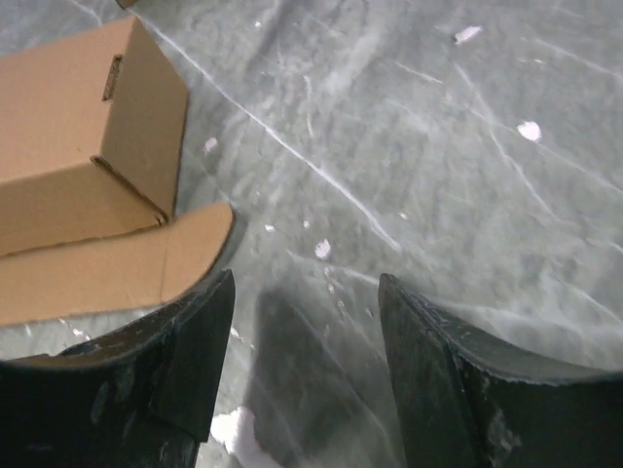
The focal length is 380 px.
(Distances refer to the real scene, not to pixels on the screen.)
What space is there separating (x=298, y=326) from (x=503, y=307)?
0.079 metres

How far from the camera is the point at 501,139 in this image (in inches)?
6.74

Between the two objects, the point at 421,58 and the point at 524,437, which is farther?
the point at 421,58

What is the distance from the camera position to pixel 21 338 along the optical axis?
7.33 inches

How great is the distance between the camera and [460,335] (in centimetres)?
8.8

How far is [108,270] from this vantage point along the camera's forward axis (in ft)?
0.623

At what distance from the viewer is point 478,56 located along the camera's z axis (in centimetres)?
19.5

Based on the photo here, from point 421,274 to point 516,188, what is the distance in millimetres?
55

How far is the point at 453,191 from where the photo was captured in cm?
16.6

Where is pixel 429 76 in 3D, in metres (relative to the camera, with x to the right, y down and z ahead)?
(0.062, -0.083, 0.197)

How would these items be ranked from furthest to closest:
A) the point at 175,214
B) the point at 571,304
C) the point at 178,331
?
1. the point at 175,214
2. the point at 571,304
3. the point at 178,331

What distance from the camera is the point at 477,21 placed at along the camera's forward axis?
205 mm

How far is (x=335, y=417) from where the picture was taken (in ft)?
0.454

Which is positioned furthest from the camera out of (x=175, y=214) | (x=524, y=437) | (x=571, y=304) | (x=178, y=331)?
(x=175, y=214)

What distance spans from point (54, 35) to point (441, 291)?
1.170 ft

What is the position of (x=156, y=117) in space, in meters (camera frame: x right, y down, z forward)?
(-0.078, -0.060, 0.193)

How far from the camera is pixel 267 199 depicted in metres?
0.187

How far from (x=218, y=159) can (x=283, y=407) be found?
12.9 centimetres

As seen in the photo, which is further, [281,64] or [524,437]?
[281,64]

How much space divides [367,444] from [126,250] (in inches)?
5.68

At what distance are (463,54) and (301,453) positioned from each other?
20.2 cm

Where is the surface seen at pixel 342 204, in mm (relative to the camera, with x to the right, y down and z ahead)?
(15, -15, 176)
